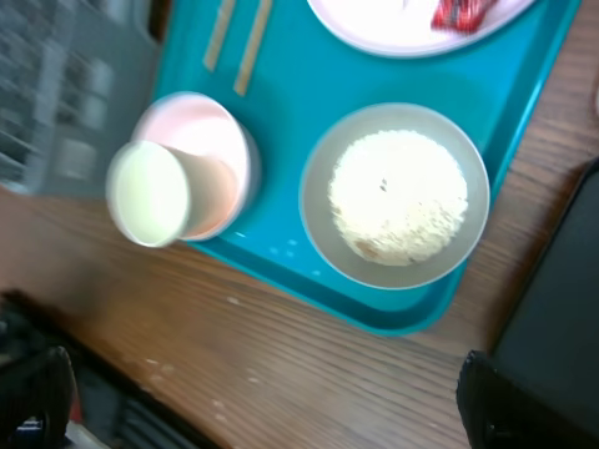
How much farther off is the point at (x=146, y=24) than the point at (x=426, y=413) (inches)? about 2 inches
Quick one: depth of the point at (x=179, y=126) (inches)? about 13 inches
Is the camera closer to the point at (x=340, y=66) than to the point at (x=199, y=76)? yes
Could you check which is nearer to the camera, the point at (x=432, y=159) or the point at (x=162, y=388)? the point at (x=432, y=159)
